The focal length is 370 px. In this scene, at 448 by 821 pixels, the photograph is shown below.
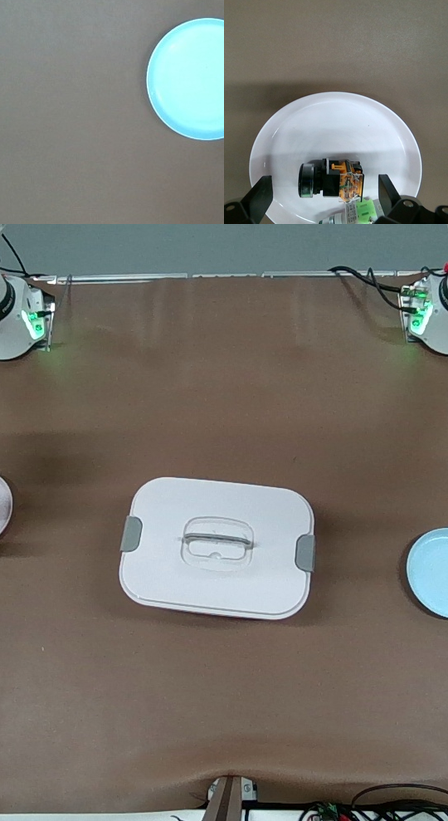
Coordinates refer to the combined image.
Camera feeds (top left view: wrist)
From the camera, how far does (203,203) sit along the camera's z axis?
59.6 centimetres

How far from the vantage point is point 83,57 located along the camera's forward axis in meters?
0.60

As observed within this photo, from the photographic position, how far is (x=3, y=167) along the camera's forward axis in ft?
2.18

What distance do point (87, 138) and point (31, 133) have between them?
94mm

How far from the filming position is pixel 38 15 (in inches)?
23.62

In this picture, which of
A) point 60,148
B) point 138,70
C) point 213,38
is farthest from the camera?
point 60,148

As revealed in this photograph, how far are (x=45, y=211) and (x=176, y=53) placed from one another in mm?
353

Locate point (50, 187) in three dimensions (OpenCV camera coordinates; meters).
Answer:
(-0.102, 0.130, 0.651)

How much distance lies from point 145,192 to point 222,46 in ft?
0.89

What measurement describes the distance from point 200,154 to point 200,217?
11.3 centimetres

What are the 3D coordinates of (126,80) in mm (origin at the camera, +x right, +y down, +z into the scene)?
(24, -50, 587)

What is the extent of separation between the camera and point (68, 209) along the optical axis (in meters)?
0.65

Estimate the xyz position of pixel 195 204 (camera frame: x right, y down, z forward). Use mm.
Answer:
(140, 157, 600)

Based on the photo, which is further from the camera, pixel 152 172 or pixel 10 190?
pixel 10 190

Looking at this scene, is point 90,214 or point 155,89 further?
point 90,214

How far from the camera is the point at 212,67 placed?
54.7cm

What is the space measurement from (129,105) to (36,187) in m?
0.22

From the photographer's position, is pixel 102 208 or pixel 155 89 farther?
pixel 102 208

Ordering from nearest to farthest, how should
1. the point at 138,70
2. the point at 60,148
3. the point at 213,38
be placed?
the point at 213,38 < the point at 138,70 < the point at 60,148

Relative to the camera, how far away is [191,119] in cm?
56.8

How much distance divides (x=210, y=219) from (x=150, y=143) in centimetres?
16.8

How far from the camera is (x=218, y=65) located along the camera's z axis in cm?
54.4

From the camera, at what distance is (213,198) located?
0.59 meters
